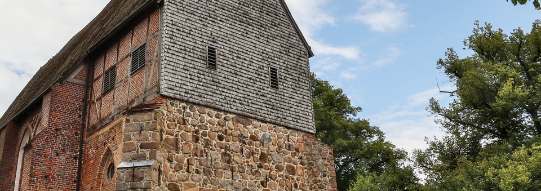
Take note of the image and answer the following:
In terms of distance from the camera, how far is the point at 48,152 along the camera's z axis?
15651 millimetres

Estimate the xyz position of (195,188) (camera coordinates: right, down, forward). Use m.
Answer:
(-1.87, 2.30, 13.71)

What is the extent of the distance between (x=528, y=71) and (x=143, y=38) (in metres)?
19.8

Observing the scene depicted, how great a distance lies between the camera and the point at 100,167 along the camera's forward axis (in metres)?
15.2

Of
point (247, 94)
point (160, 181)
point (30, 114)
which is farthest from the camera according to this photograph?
point (30, 114)

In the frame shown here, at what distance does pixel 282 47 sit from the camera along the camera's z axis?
17.8m

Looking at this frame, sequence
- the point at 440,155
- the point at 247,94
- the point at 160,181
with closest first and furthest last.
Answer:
the point at 160,181
the point at 247,94
the point at 440,155

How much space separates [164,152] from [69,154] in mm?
4396

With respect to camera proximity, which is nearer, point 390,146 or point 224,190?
point 224,190

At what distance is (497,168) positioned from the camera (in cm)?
2368

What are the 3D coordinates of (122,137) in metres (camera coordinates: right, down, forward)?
(-3.92, 1.13, 14.38)

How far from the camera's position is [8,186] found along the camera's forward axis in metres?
18.1

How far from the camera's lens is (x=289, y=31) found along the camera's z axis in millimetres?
18320

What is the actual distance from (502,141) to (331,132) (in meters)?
7.98

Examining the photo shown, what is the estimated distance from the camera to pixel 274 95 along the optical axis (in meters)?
16.7

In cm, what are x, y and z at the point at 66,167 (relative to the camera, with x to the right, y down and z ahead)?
(-606, 216, 1592)

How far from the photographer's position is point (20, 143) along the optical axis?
1970cm

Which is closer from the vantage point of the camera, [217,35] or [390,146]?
[217,35]

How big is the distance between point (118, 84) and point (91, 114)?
5.36 feet

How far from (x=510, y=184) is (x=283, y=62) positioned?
1007 centimetres

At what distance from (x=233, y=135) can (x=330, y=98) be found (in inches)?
708

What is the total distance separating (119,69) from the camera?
1619 cm

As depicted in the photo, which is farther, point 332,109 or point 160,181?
point 332,109
